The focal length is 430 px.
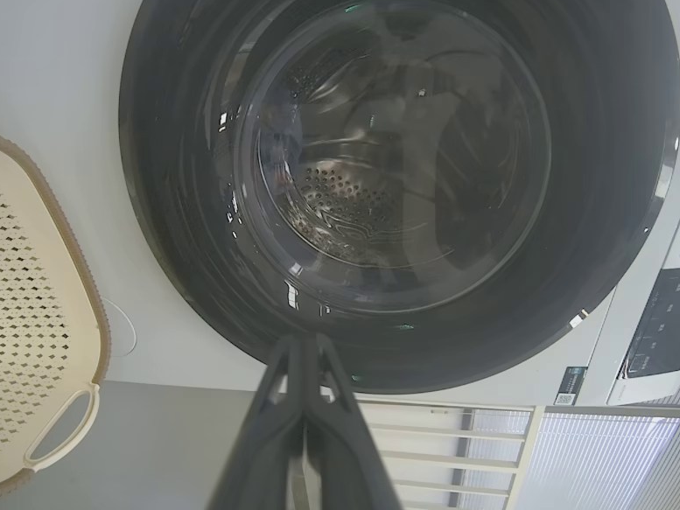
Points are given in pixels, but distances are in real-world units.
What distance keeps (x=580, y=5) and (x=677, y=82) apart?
3.27 inches

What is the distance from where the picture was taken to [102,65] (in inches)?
14.37

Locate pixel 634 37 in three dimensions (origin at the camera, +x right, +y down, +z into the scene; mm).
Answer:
(194, -144, 290)

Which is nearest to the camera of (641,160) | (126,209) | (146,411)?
(641,160)

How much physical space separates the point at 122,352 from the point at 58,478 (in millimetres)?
192

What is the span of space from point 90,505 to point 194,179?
1.766ft

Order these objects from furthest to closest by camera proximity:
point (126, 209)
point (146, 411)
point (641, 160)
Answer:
point (146, 411), point (126, 209), point (641, 160)

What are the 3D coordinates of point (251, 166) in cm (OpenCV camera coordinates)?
(-8.4, -8.3, 40.6)

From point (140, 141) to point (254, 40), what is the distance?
12.6 cm

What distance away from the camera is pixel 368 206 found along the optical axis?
0.426 metres

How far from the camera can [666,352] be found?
470mm

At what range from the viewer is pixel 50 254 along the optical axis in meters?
0.415

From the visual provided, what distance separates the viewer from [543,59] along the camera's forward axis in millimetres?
336

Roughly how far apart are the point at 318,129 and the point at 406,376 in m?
0.265

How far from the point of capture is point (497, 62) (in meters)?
0.351

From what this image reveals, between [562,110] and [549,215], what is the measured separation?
9.0 cm

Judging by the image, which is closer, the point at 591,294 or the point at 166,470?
the point at 591,294

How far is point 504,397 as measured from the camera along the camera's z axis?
20.12 inches

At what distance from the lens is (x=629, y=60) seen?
300mm

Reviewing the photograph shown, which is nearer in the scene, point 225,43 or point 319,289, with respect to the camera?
point 225,43

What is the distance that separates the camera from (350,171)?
0.413 metres

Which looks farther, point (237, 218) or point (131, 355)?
point (131, 355)

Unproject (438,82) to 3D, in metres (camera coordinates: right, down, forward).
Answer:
(0.083, -0.146, 0.373)
